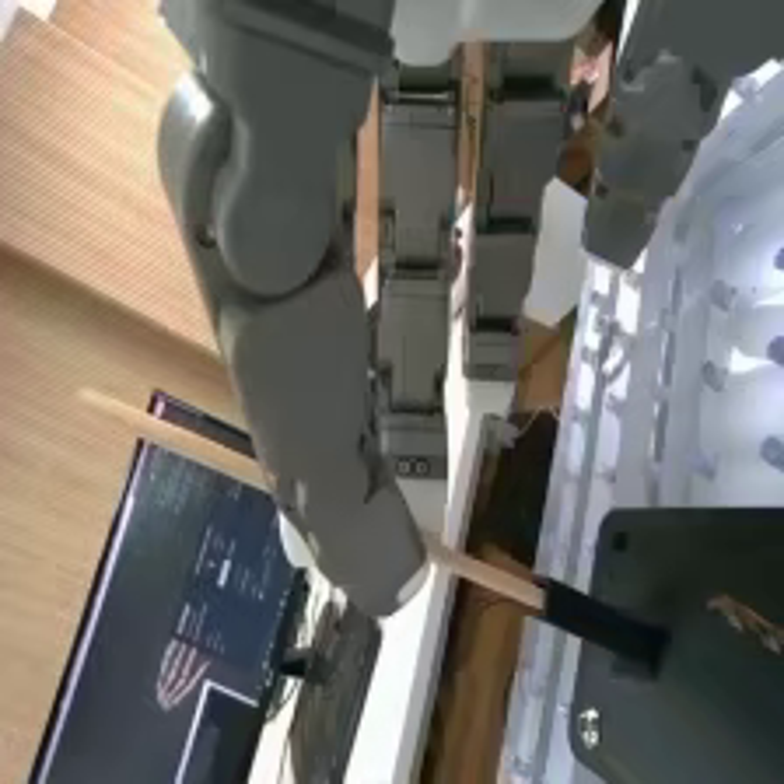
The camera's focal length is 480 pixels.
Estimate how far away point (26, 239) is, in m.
2.198
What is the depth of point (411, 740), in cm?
48.7
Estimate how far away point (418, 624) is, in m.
0.524
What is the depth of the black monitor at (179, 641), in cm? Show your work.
True size ≈ 32.5 cm
Edge pixels: (84, 610), (277, 673)
Apparent size = √((277 − 84)² + (673 − 610)²) = 203 px
Depth = focal length × true size / apparent size = 480 × 32.5 / 203 = 76.8 cm
